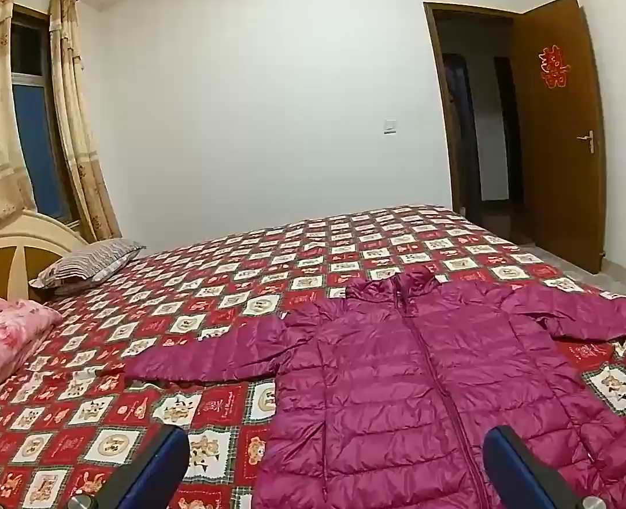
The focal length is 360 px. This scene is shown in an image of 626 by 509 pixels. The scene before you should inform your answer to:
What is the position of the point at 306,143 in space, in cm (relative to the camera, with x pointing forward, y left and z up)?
(241.0, 5.4, 78.3)

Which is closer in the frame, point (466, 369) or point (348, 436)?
point (348, 436)

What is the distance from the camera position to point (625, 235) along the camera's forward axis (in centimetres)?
164.6

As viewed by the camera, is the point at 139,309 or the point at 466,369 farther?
the point at 139,309

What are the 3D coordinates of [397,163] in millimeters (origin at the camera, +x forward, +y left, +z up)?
(2466, -591, 667)

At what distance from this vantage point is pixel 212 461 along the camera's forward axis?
1.189 ft

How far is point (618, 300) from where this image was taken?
480 mm

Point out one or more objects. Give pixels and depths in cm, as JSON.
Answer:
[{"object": "striped pillow", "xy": [89, 267], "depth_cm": 135.5}, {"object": "patterned bedspread", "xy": [216, 284], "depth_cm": 102.2}]

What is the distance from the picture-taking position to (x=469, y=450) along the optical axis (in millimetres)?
290

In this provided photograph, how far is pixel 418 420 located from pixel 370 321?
0.864ft

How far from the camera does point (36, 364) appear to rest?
719 mm

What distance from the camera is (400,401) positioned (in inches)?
15.20

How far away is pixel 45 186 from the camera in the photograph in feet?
5.277

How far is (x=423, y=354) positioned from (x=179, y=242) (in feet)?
7.676

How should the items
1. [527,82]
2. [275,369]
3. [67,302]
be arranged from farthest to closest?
1. [527,82]
2. [67,302]
3. [275,369]

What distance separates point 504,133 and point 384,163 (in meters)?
2.510

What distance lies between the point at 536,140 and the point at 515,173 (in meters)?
1.648

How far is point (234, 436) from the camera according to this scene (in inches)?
15.69
